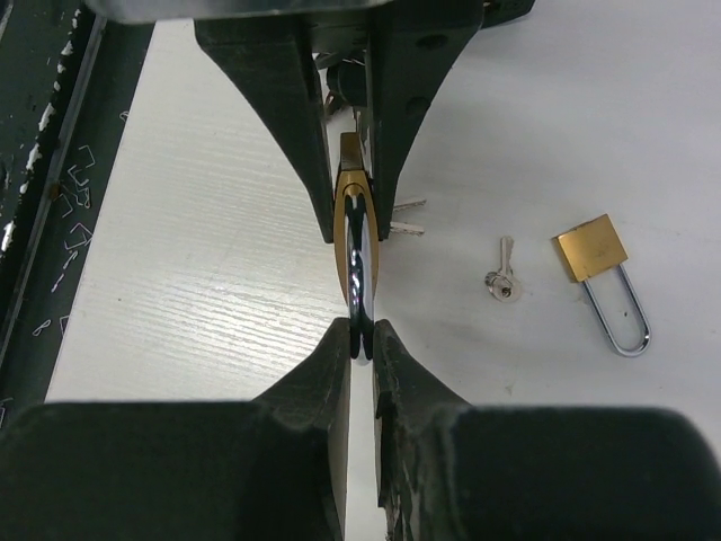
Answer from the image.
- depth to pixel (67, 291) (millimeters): 254
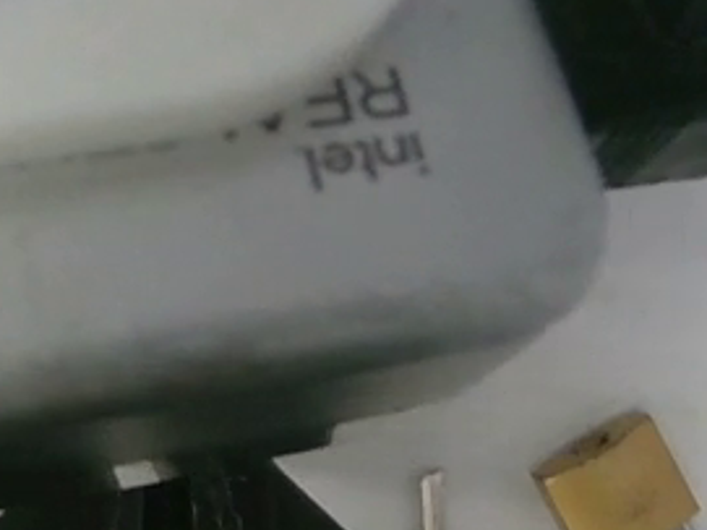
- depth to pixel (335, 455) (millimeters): 235
